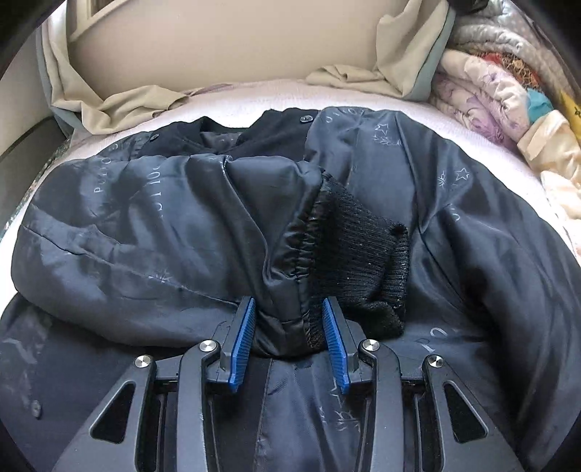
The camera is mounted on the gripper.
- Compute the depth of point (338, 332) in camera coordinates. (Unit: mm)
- Roughly 86 mm.
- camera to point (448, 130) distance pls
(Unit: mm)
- 279 mm or so.
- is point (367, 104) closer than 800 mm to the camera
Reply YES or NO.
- YES.
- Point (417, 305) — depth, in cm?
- 10.0 cm.
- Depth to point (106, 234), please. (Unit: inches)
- Roughly 5.2 in from the viewpoint.
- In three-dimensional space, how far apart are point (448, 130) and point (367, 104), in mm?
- 167 mm
